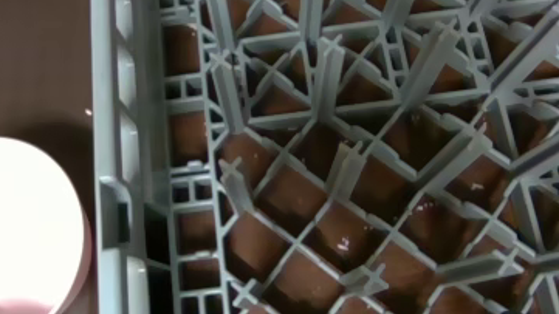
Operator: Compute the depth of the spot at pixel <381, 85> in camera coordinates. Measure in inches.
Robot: Its depth is about 12.4 in.
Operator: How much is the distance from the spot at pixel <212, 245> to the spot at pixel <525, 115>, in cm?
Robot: 20.2 cm
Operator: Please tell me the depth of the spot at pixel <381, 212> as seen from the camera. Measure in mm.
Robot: Its depth is about 300 mm.
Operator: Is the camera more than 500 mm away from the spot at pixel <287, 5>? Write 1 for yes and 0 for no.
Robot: 0
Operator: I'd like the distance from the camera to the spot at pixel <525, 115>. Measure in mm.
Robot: 315 mm.
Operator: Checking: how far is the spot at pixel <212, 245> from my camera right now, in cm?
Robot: I'd estimate 28.9 cm.
